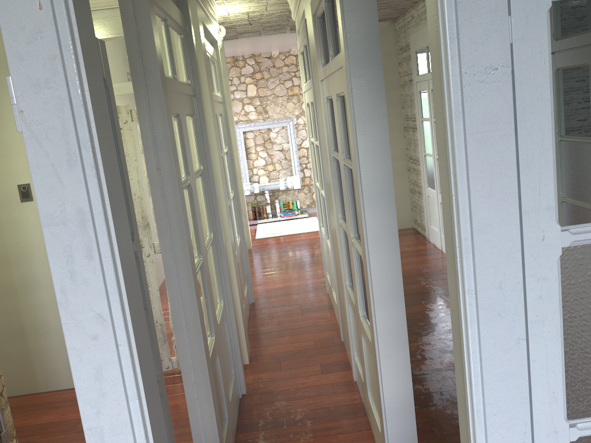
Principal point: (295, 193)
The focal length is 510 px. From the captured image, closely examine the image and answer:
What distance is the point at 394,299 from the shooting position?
2.28m

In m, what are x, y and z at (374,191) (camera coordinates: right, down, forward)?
(0.34, 0.00, 2.20)

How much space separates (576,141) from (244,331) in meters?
3.40

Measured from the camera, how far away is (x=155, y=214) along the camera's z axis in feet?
7.13

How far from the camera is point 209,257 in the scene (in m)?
3.44

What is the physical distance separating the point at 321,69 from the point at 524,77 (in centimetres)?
232

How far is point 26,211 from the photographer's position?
3777mm

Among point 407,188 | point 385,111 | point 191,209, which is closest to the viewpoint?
point 385,111

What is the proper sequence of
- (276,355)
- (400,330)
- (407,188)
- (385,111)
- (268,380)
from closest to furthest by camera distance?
(385,111) < (400,330) < (268,380) < (276,355) < (407,188)

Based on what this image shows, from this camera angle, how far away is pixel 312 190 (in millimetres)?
9511

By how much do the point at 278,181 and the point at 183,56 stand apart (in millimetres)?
6306

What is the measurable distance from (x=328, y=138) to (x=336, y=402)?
174 cm

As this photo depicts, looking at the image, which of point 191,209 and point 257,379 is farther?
point 257,379

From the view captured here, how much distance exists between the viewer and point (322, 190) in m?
4.52

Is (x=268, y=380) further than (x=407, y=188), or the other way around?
(x=407, y=188)

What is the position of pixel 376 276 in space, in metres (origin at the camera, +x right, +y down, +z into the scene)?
(0.36, 0.37, 2.26)

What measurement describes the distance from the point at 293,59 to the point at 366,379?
7.11m

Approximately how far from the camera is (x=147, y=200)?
6.24 m

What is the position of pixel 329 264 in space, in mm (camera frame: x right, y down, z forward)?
(315, 656, 4686)

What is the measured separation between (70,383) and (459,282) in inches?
151

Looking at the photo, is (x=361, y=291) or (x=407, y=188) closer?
(x=361, y=291)

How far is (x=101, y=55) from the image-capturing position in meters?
1.37

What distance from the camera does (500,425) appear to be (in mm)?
1066
